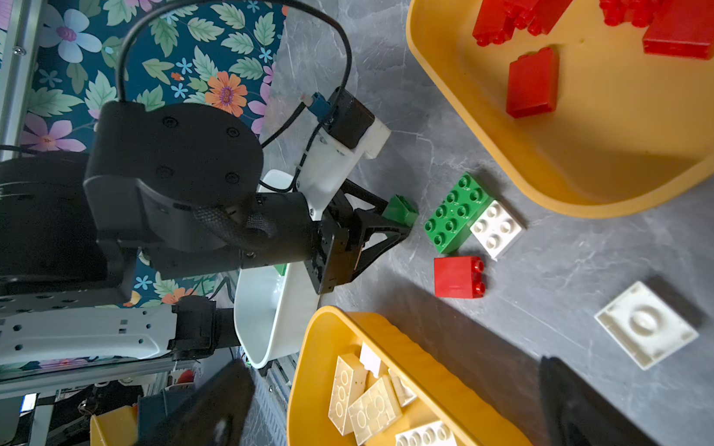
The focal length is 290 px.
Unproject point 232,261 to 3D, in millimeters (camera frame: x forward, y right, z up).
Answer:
(238, -93, -27)

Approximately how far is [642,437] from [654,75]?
0.203 m

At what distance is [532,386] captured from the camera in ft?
0.646

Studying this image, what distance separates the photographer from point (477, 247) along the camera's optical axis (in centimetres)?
24.1

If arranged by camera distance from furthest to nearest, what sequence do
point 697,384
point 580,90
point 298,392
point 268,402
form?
point 268,402 > point 298,392 > point 580,90 > point 697,384

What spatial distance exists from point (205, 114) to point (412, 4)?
0.638 ft

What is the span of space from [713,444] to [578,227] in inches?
4.54

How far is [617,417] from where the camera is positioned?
0.064m

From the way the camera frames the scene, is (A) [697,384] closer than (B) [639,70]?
Yes

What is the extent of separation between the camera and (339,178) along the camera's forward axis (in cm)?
23.9

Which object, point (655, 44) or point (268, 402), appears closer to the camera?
point (655, 44)

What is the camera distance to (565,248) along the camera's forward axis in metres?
0.187

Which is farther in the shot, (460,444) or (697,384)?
(460,444)

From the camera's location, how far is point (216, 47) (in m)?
0.724

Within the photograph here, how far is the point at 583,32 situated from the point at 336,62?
37.8 centimetres

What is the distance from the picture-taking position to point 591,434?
0.065 metres

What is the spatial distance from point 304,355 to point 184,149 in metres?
0.234

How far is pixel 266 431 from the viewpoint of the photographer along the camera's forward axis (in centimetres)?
50.3

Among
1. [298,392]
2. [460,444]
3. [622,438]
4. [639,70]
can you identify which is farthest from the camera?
[298,392]

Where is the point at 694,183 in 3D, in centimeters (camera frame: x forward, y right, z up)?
(10.1, 13.6, 1.5)

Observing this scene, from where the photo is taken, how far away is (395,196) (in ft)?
0.998

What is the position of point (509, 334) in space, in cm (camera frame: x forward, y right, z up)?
(21.3, 11.6, -7.9)

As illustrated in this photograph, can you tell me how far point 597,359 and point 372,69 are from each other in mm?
382
